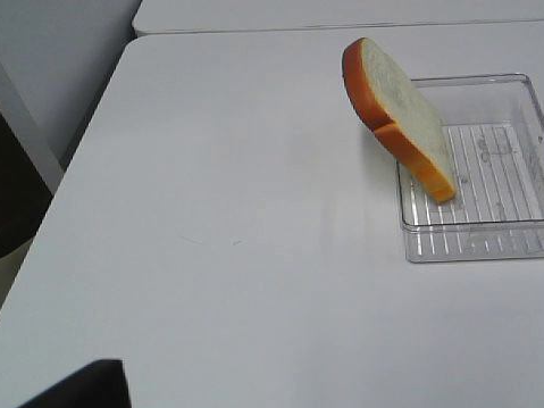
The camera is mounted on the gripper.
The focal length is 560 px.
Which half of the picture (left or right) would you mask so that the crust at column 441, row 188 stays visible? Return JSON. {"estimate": "left"}
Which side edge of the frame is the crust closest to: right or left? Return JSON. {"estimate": "right"}
